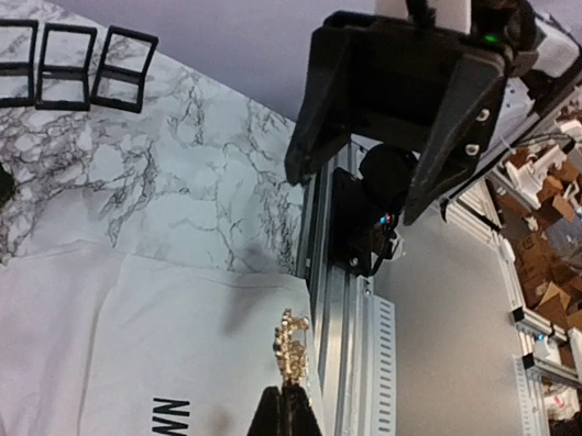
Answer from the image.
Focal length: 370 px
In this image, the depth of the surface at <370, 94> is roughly 19 centimetres.
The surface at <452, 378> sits 48 centimetres from the camera.
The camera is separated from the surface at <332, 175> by 60 centimetres.
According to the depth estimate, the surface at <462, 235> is 75 centimetres from the camera.
